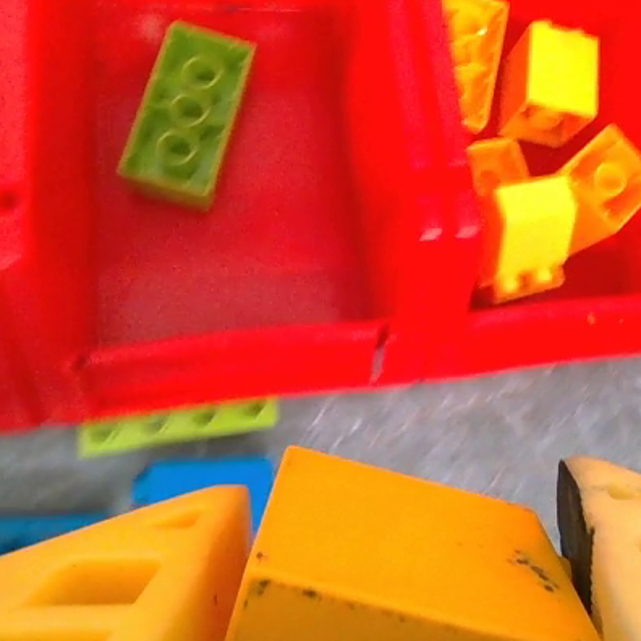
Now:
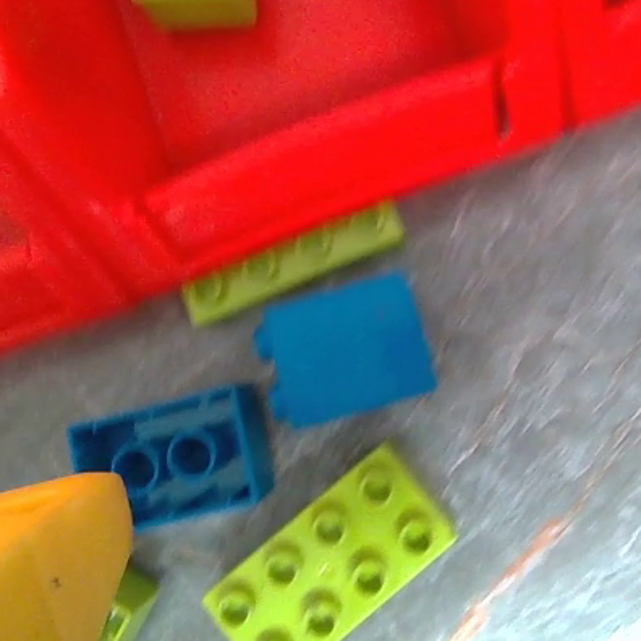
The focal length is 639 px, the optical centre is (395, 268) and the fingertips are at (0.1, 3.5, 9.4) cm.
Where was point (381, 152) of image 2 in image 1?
[284, 366]
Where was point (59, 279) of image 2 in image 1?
out of view
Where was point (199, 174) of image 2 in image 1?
[138, 349]
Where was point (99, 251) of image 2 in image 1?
[29, 388]
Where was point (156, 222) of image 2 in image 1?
[87, 376]
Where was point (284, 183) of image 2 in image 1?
[202, 370]
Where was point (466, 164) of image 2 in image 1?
[345, 387]
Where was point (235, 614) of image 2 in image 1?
out of view
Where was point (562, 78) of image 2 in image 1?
[428, 349]
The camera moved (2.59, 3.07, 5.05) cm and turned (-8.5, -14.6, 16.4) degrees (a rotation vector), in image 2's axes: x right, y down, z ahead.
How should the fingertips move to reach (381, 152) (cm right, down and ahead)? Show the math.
Same point in image 1: (284, 366)
Lens distortion: small
Corrected for the turn = (284, 366) rotated by (8.5, 14.6, -16.4) degrees = (465, 275)
Parallax in y = 275 - 152 = 123 px
Pixels from centre = 275 - 268 = 7 px
Depth = (focal length · move down - pixels from centre · move ahead) / parallax = (639 · 3.07 - 7 · 5.05) / 123 = (1961.73 - 35.35) / 123 = 1926.38 / 123 = 15.7 cm
Right of the camera = (x - centre x) · depth / focal length = (381 - 395) · 15.7 / 639 = -0.3 cm
Down from the camera = (y - centre y) · depth / focal length = (152 - 268) · 15.7 / 639 = -2.9 cm
Offset = (right, down, depth) - fingertips = (-0.3, -2.9, 15.7) - (0.1, 3.5, 9.4) = (-0.4, -6.4, 6.3) cm
Is that point where the fingertips would close? no
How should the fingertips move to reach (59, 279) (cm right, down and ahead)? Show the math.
Same point in image 1: out of view, so can't triangulate
Depth ≈ 15.5 cm
Right of the camera = (x - centre x) · depth / focal length = (59 - 395) · 15.5 / 639 = -8.2 cm
Down from the camera = (y - centre y) · depth / focal length = (279 - 268) · 15.5 / 639 = 0.3 cm
Offset = (right, down, depth) - fingertips = (-8.2, 0.3, 15.5) - (0.1, 3.5, 9.4) = (-8.3, -3.2, 6.1) cm
Is that point where the fingertips would close? no
